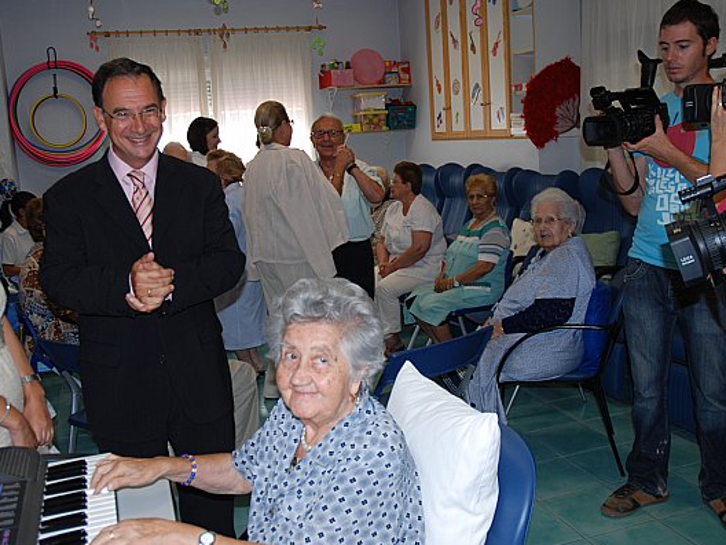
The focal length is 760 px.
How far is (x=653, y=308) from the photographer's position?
265cm

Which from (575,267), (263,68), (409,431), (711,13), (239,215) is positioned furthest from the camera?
(263,68)

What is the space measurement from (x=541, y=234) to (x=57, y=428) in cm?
269

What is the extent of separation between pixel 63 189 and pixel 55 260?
187 mm

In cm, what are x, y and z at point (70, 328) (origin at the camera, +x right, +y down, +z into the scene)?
(-139, 26, 355)

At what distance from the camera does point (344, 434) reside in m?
1.41

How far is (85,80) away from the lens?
7.23 m

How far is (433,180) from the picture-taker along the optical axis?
6.77 m

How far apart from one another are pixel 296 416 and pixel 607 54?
162 inches

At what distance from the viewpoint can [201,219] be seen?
2035 millimetres

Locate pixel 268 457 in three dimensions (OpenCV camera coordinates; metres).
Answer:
(-0.20, 0.39, 1.60)

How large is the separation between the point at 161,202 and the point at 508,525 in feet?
3.86

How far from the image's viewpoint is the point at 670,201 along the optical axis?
2527 mm

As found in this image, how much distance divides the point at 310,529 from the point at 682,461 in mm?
2358

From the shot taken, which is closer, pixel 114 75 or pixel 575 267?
pixel 114 75

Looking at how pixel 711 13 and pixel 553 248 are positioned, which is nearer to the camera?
pixel 711 13

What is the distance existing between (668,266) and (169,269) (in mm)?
1668

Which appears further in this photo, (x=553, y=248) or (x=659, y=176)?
(x=553, y=248)

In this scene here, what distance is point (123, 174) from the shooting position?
1.98 meters

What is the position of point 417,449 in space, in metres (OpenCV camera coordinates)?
(0.11, 0.35, 1.51)

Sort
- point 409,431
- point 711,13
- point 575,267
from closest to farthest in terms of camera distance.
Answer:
1. point 409,431
2. point 711,13
3. point 575,267

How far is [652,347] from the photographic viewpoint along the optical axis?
2687 mm

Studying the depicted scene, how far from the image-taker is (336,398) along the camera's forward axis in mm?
1465
